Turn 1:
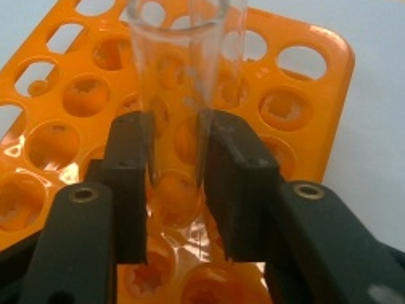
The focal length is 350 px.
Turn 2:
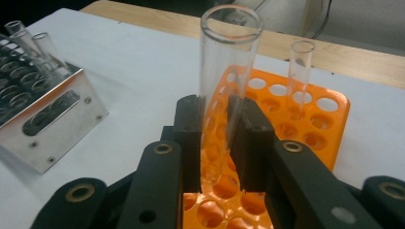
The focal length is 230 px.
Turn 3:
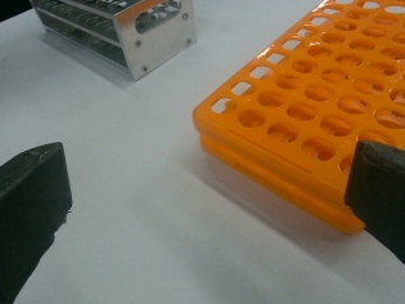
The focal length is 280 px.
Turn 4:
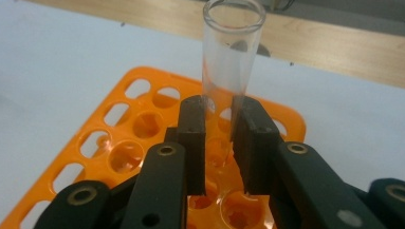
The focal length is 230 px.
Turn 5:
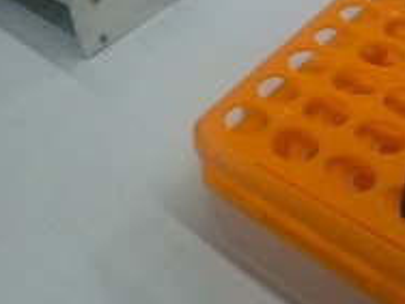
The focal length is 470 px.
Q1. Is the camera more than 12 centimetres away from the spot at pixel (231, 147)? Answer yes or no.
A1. Yes.

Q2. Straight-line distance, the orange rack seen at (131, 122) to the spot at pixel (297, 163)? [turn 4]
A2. 10.1 centimetres.

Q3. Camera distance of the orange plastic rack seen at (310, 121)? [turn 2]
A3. 19.5 centimetres.

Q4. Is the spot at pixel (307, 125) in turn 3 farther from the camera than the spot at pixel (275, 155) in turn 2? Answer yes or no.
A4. Yes.

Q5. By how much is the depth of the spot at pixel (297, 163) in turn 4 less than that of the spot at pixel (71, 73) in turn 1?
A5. 6.0 centimetres.

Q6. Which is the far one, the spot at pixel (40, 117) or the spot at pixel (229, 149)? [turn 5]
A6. The spot at pixel (40, 117).

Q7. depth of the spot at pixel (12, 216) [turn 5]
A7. 22.7 centimetres.

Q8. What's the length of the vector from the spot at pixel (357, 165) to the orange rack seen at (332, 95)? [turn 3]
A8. 12.0 centimetres.

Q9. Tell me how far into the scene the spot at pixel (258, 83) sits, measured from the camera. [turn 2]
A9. 23.8 centimetres.

